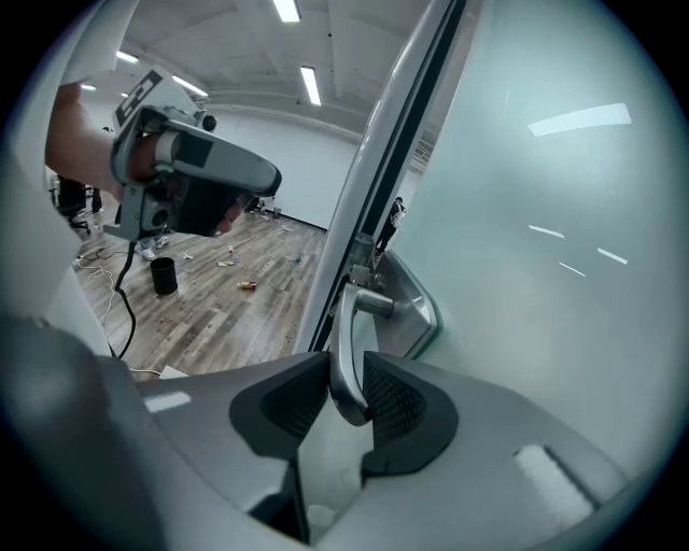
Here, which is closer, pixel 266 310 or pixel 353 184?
pixel 353 184

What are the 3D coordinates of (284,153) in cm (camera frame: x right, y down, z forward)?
(-144.8, -278.2, 314.8)

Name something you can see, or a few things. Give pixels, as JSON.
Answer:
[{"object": "handle", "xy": [347, 334]}, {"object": "black cup", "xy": [163, 274]}]

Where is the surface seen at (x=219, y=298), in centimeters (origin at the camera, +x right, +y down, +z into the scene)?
(-108.7, 22.2, 116.4)

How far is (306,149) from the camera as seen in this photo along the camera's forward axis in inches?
124.27

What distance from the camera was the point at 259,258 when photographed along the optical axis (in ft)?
6.14

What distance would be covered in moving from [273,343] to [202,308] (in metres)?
0.65

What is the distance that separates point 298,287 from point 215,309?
2.746 feet

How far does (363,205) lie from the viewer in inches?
8.82

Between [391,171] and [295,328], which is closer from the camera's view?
[391,171]

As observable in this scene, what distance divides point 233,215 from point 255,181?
0.145ft

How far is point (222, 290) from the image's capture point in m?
1.25

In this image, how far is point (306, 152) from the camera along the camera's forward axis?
10.469 ft

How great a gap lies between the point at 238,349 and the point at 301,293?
2.772 ft

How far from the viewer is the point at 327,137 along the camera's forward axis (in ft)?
10.11

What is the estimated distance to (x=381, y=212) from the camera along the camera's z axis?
0.784 ft

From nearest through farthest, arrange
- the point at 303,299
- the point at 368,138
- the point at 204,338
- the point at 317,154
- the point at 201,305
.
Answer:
the point at 368,138
the point at 204,338
the point at 201,305
the point at 303,299
the point at 317,154

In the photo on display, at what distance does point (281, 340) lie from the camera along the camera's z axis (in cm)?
111.6
